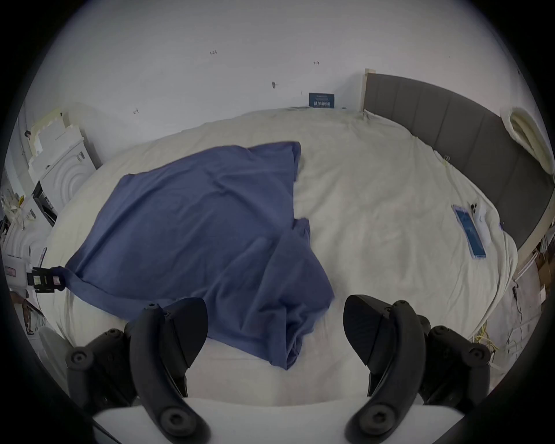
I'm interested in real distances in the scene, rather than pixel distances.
Q: What is the direct line distance between the spot at (284, 217) and the spot at (370, 275)? Tell me briefly.
A: Around 152 mm, point to point.
Q: What is the direct line distance between the spot at (370, 250) and the spot at (207, 138)? Tell me briefly.
A: Around 687 mm, point to point.
Q: What is the direct line distance between the spot at (333, 142) and the spot at (283, 238)? Tell me briefly.
A: Around 390 mm, point to point.
Q: Tell me how far into the scene the spot at (283, 238) sits, measured from the camera. Tell me briefly.
A: Roughly 217 mm.
